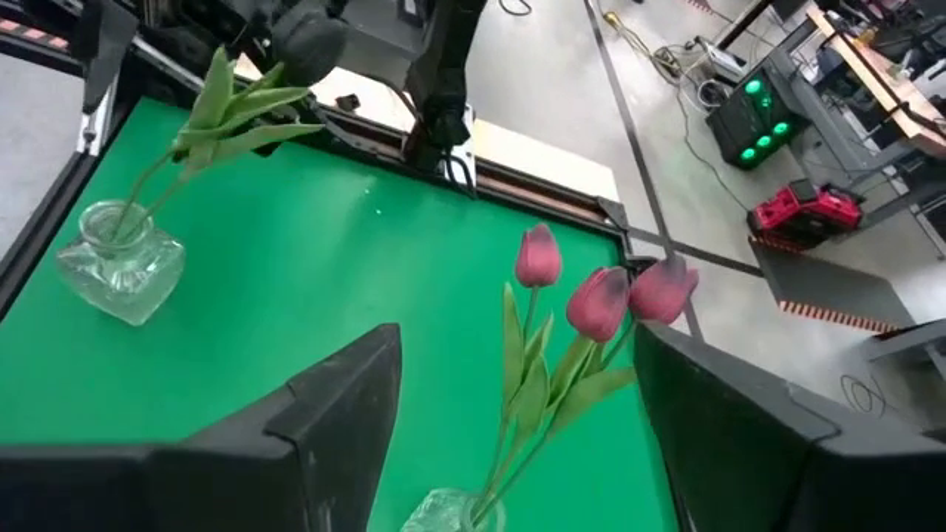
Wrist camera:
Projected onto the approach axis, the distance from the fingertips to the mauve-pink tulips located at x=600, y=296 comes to 17.6 centimetres.
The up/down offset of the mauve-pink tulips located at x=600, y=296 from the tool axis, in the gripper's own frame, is 6.9 centimetres down.
